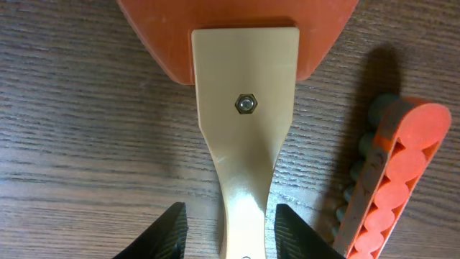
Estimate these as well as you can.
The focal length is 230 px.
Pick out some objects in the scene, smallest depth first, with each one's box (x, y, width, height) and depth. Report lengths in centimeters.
orange plastic part: [118, 0, 240, 85]; 7.3 cm
orange plastic block: [333, 98, 118, 161]; 8.3 cm

